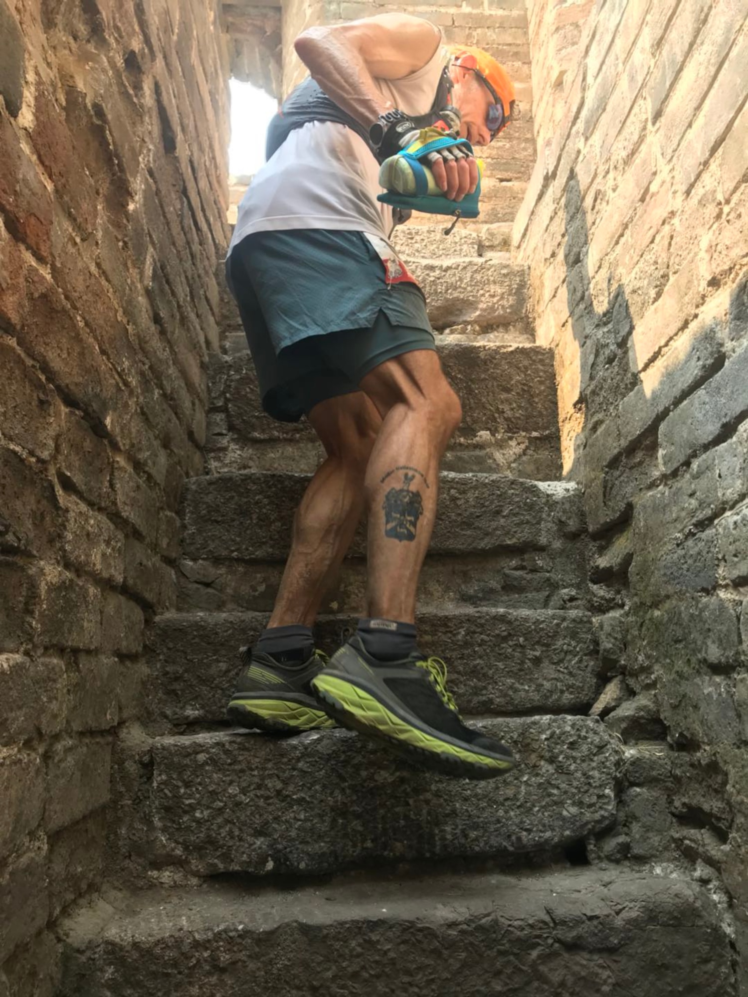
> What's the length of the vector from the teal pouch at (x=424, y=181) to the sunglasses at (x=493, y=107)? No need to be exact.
0.7 m.
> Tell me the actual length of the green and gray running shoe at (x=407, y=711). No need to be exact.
0.3 m.
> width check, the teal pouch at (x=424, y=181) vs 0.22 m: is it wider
No.
